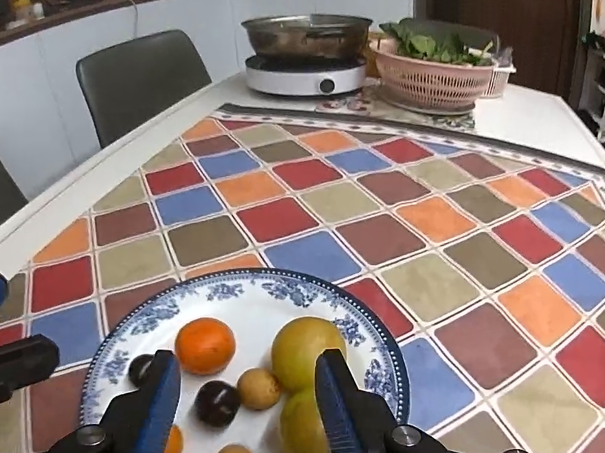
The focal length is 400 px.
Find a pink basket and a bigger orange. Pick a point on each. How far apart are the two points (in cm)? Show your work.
Pink basket: at (419, 83), depth ≈ 57.0 cm
Bigger orange: at (203, 346), depth ≈ 25.0 cm
Gap across the image ≈ 45.9 cm
Depth gap = 57.0 - 25.0 = 32.0 cm
Total distance = sqrt(gap across the image^2 + depth gap^2) = sqrt(45.9^2 + 32.0^2) = 56.0 cm
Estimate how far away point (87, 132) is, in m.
1.144
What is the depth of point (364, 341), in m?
0.263
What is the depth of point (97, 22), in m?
1.043
